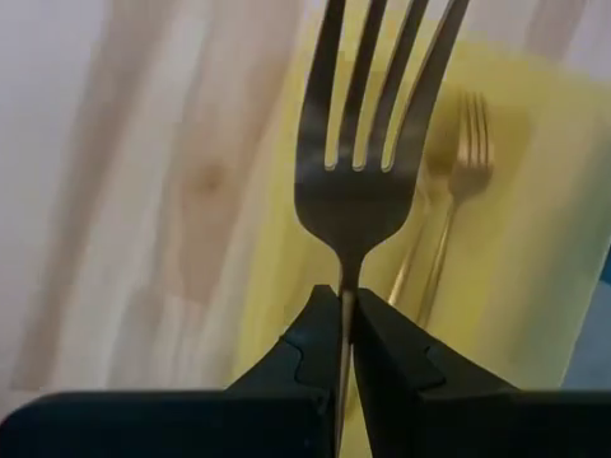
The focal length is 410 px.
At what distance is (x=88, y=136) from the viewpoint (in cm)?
19.7

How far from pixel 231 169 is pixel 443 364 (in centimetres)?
17.5

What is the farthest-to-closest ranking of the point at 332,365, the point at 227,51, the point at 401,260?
the point at 401,260 > the point at 227,51 > the point at 332,365

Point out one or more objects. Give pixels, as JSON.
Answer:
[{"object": "gold fork", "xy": [371, 140]}]

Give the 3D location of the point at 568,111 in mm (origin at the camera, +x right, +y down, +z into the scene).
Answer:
(176, -79, 272)

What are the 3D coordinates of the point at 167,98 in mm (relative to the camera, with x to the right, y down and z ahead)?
(-68, -64, 202)

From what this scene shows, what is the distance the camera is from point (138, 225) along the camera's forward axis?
21.4cm

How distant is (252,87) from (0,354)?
0.621 ft

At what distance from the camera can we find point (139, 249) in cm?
21.7

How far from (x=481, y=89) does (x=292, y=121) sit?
12.1 cm

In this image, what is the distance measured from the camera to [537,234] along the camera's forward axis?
0.293m

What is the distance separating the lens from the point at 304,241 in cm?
24.3

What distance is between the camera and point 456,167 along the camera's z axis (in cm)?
25.8

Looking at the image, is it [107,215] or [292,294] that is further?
[292,294]

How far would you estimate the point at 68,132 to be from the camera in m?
0.194

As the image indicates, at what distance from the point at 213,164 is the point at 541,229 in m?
0.233

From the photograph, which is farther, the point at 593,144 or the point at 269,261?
the point at 593,144

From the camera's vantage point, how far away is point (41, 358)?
21.7 cm
